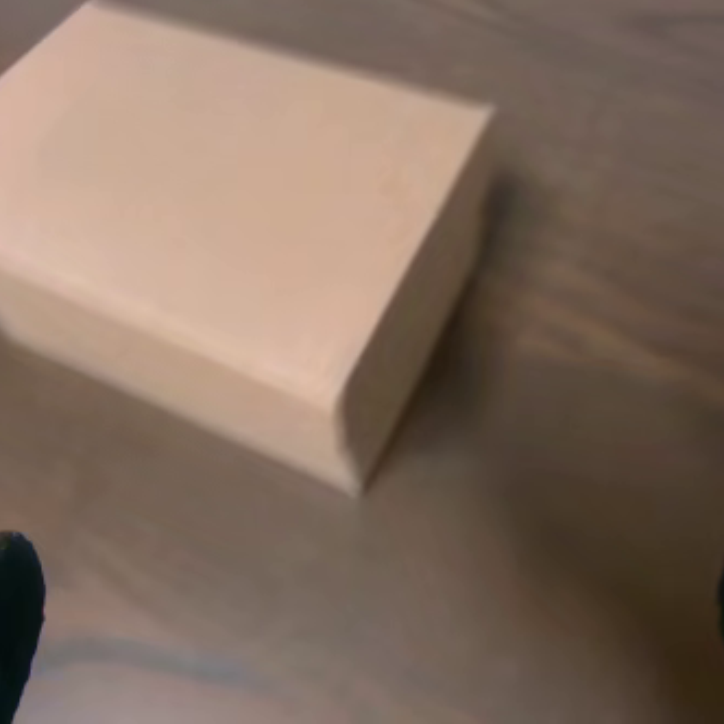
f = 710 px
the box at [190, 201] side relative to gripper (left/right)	left
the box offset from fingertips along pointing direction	174 millimeters
